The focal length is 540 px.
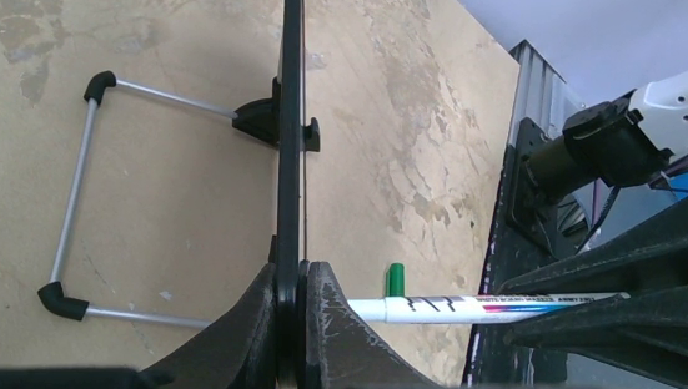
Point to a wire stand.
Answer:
(73, 205)

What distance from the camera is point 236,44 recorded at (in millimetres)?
443

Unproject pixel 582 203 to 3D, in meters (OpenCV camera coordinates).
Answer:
(0.301, 0.012, 0.685)

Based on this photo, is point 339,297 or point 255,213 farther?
point 255,213

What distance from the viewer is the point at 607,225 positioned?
69.7cm

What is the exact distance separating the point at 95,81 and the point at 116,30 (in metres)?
0.06

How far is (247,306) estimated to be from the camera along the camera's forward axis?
10.7 cm

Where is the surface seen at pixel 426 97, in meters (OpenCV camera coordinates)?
(0.090, -0.106, 0.592)

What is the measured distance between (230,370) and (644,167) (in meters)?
0.55

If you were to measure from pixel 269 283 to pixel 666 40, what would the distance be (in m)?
0.83

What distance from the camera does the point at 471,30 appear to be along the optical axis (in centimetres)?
74.8

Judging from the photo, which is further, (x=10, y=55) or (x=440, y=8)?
(x=440, y=8)

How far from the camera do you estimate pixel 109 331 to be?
0.929 feet

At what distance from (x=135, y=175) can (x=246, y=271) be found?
0.09 meters

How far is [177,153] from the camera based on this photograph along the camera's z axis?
0.36 metres

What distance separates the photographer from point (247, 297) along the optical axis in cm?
11.3

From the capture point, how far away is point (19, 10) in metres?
0.33

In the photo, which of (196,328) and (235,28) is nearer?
(196,328)
